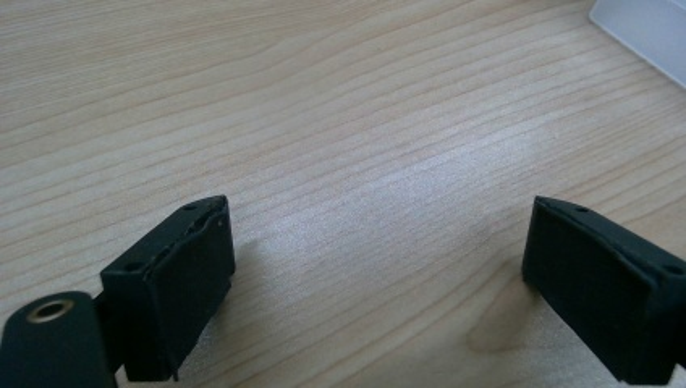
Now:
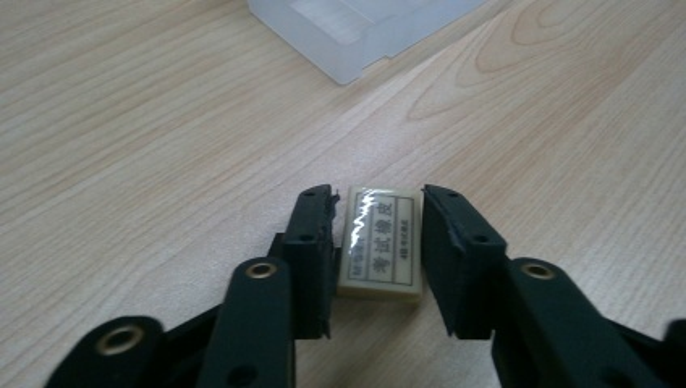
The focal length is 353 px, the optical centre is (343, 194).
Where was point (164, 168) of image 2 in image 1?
[514, 164]
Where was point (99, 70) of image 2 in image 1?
[430, 44]
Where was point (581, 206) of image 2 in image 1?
out of view
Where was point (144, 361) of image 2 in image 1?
on the gripper
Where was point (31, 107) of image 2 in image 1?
[372, 69]
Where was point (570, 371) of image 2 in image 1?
on the gripper
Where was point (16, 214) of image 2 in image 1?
[376, 175]
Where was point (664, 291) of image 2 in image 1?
out of view
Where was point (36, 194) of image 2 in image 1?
[390, 159]
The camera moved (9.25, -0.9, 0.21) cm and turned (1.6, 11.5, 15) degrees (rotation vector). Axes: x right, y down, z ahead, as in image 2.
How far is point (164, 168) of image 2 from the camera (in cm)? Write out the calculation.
Same point in image 1: (514, 164)
Lens distortion: small
Corrected for the turn = (514, 164) rotated by (-1.6, -11.5, -15) degrees = (423, 144)
Disparity in x = 423 − 164 = 259 px
Pixels from centre = 423 − 343 = 80 px
Depth = (focal length × move right − pixels from centre × move ahead) / disparity = (353 × 9.25 − 80 × 0.21) / 259 = (3265.25 − 16.8) / 259 = 3248.45 / 259 = 12.5 cm
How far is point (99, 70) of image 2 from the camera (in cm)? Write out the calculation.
Same point in image 1: (430, 44)
Lens distortion: small
Corrected for the turn = (430, 44) rotated by (-1.6, -11.5, -15) degrees = (319, 50)
Disparity in x = 319 − 99 = 220 px
Pixels from centre = 319 − 343 = -24 px
Depth = (focal length × move right − pixels from centre × move ahead) / disparity = (353 × 9.25 − (-24) × 0.21) / 220 = (3265.25 − (-5.04)) / 220 = 3270.29 / 220 = 14.9 cm
